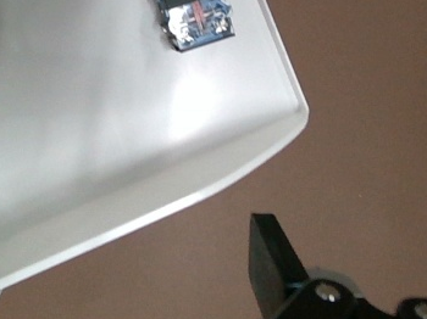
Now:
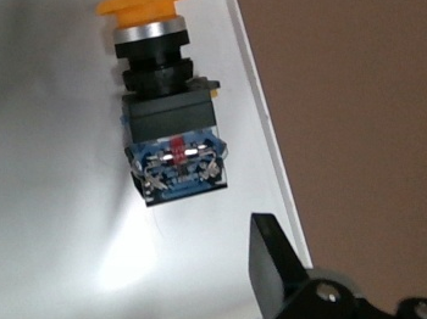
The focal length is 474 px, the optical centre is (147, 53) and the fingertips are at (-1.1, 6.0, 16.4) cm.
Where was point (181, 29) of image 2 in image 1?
out of view
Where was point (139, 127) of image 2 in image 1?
out of view
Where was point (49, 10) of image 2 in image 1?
out of view
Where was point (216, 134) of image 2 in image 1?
[223, 0]
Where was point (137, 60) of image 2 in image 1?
out of view
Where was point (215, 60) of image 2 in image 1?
out of view
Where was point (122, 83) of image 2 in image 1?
out of view
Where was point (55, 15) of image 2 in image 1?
out of view
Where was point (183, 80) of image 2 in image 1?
out of view
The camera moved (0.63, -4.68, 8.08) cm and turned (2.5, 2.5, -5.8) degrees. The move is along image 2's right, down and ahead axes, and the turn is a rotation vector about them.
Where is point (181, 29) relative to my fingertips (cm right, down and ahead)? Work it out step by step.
Same point in image 1: out of view, so can't triangulate
Depth: about 19.3 cm
Right of the camera = (x - centre x) * depth / focal length = (181 - 147) * 19.3 / 474 = 1.4 cm
Down from the camera = (y - centre y) * depth / focal length = (29 - 53) * 19.3 / 474 = -1.0 cm
Offset = (right, down, depth) - fingertips = (1.4, -1.0, 19.3) - (-1.1, 6.0, 16.4) = (2.5, -7.0, 2.9) cm
Between the fingers? no
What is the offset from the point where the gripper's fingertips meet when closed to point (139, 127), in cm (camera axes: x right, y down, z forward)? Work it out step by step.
Same point in image 1: out of view, so can't triangulate
Depth: about 18.8 cm
Right of the camera = (x - centre x) * depth / focal length = (139 - 147) * 18.8 / 474 = -0.3 cm
Down from the camera = (y - centre y) * depth / focal length = (127 - 53) * 18.8 / 474 = 2.9 cm
Offset = (right, down, depth) - fingertips = (-0.3, 2.9, 18.8) - (-1.1, 6.0, 16.4) = (0.8, -3.1, 2.4) cm
Between the fingers? no
